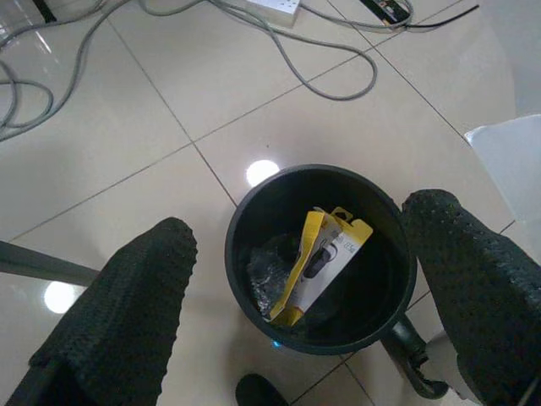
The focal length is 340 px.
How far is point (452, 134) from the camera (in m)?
0.856
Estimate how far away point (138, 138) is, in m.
0.797
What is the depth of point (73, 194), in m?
0.740
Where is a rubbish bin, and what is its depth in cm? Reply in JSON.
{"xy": [299, 190], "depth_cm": 55.0}
